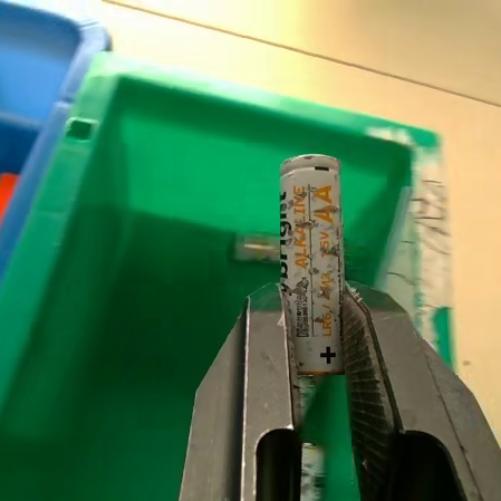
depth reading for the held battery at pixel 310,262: 9 cm
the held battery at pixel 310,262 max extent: 5 cm
